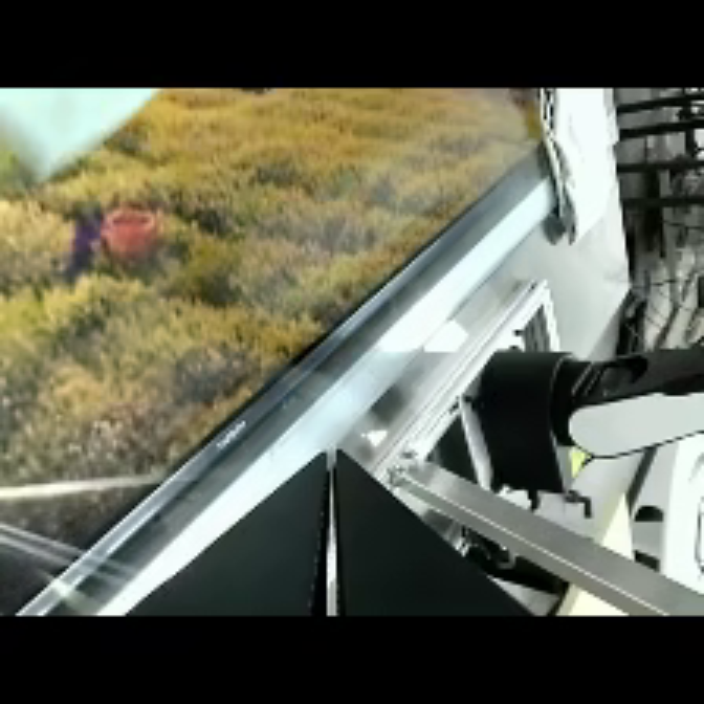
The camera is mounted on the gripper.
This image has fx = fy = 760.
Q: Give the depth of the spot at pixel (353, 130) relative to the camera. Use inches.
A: 23 inches
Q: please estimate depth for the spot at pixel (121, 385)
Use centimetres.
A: 43 centimetres
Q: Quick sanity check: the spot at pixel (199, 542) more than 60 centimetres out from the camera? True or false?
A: false
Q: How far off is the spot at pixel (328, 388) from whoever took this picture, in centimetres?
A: 57 centimetres
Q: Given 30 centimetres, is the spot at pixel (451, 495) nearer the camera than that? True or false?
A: false
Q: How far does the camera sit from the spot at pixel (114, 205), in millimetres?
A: 419 millimetres
